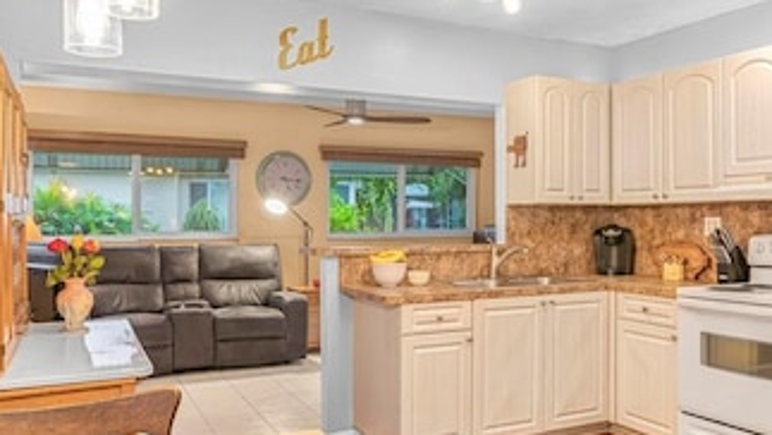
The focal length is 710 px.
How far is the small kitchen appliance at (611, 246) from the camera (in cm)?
460.0
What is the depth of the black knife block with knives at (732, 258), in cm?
375.2
